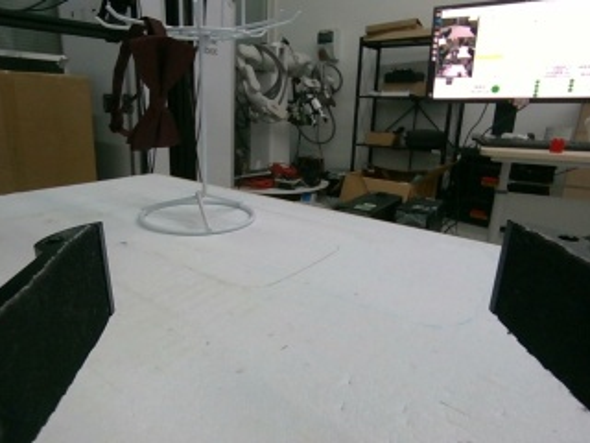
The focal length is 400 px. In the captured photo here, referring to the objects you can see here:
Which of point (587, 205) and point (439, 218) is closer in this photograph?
point (587, 205)

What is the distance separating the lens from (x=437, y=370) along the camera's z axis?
218mm

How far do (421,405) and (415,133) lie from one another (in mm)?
3294

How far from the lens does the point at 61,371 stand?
0.065m

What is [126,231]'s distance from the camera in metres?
0.413

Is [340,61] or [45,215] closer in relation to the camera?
[45,215]

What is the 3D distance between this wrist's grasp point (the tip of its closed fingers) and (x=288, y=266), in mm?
232

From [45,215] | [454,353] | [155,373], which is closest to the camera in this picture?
[155,373]

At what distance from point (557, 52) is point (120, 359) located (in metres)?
1.788

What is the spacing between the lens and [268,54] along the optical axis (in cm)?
310.7

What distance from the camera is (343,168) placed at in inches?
148.39

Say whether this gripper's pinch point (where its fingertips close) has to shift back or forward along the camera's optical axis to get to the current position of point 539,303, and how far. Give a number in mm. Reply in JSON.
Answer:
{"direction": "back", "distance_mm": 32}

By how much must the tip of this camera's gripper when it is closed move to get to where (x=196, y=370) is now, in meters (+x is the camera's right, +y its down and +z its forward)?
(-0.050, 0.071, 0.092)

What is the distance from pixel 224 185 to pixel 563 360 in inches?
112.79

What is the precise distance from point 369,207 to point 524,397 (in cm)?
161.3

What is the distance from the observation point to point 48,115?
5.853 ft

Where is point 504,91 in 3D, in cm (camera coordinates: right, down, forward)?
(79.6, -49.9, 160.7)

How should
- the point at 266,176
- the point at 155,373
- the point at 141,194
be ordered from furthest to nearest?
the point at 266,176, the point at 141,194, the point at 155,373

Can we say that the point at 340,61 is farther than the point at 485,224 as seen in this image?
Yes

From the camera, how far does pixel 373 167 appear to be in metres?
3.589

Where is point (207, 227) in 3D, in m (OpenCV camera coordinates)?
(-0.094, 0.007, 0.424)

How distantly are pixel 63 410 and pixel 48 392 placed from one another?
0.457 feet

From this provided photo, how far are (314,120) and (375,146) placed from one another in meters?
0.572

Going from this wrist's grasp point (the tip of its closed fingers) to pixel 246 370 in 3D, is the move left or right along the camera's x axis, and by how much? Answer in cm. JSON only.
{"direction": "left", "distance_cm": 2.4}

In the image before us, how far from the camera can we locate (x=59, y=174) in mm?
1884

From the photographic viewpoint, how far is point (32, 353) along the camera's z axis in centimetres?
5.7

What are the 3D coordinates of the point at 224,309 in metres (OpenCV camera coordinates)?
(-0.048, 0.059, 0.267)
